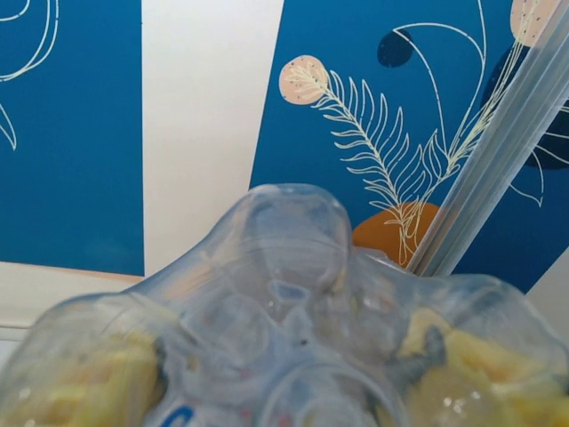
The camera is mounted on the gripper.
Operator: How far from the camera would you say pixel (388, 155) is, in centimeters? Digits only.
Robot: 40.9
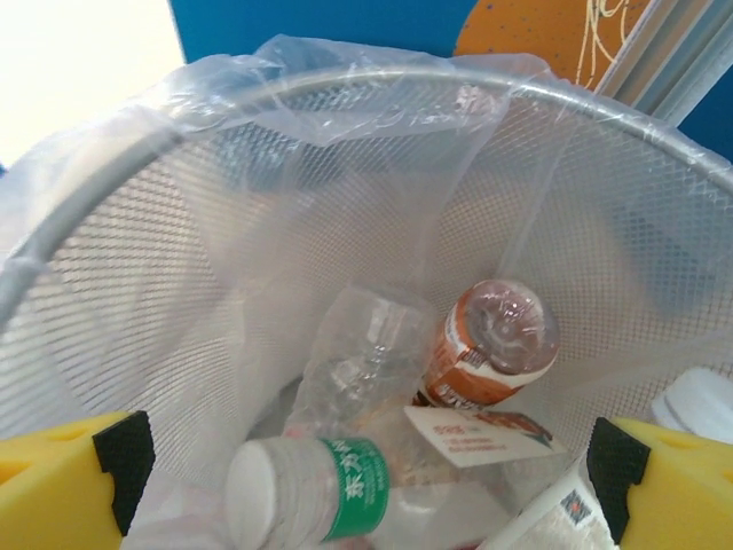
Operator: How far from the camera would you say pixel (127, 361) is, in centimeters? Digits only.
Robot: 15.8
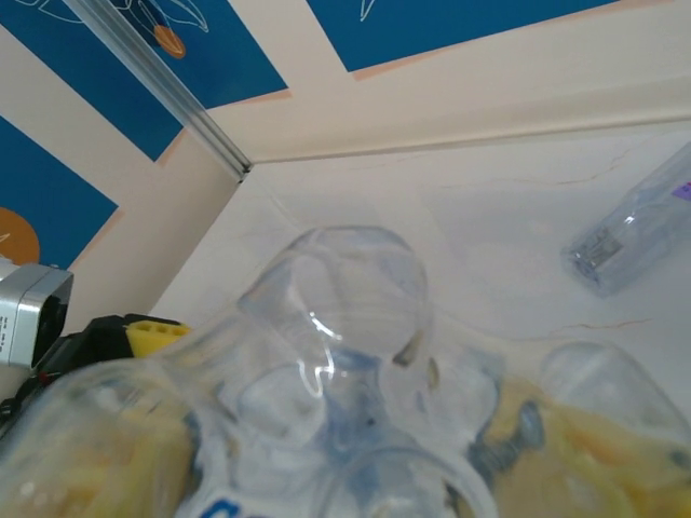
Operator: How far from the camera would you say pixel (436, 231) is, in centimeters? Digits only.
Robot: 50.1
